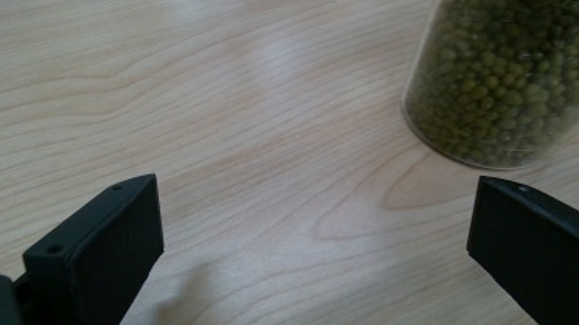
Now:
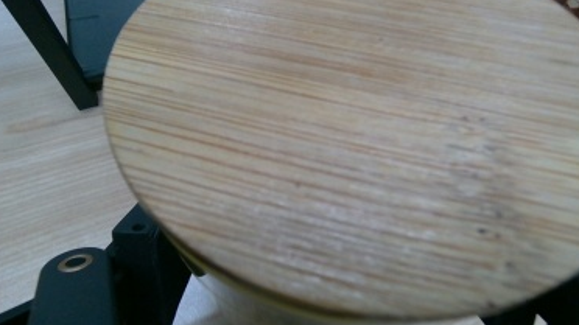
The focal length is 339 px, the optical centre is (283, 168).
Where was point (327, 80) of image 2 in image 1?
out of view
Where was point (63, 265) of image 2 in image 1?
on the gripper
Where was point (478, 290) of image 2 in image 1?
out of view
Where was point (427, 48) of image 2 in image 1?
out of view
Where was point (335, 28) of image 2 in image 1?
out of view
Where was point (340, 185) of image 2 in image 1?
out of view
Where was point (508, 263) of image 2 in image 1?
out of view
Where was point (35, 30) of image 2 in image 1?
out of view
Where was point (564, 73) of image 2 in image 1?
out of view
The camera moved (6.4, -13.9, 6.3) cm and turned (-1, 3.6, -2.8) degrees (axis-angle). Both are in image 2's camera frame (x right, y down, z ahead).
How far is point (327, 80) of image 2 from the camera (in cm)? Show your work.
Same point in image 1: out of view, so can't triangulate
Estimated depth ≈ 6.0 cm
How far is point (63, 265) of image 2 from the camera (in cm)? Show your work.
Same point in image 1: it moves with the camera, so can't triangulate
Estimated depth ≈ 6.5 cm
